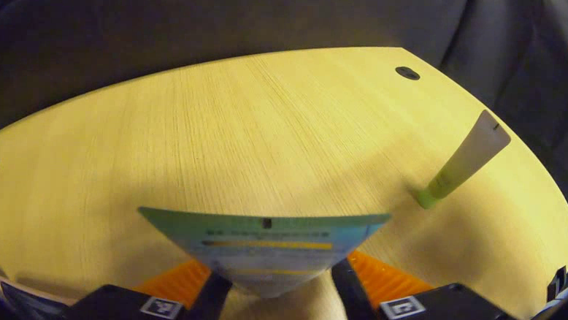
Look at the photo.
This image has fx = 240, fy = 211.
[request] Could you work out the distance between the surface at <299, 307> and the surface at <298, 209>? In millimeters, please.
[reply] It comes to 104 mm.
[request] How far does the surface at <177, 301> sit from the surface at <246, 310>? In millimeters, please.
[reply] About 103 mm, straight-line.
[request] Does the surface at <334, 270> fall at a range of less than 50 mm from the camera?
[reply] No.
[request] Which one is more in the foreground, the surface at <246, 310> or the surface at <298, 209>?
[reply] The surface at <246, 310>.
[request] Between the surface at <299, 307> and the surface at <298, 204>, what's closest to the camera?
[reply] That's the surface at <299, 307>.
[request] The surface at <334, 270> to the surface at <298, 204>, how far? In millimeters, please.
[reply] ~104 mm
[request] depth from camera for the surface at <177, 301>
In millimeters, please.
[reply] Depth: 76 mm.
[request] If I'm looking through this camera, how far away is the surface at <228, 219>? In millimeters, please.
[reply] Close to 69 mm.
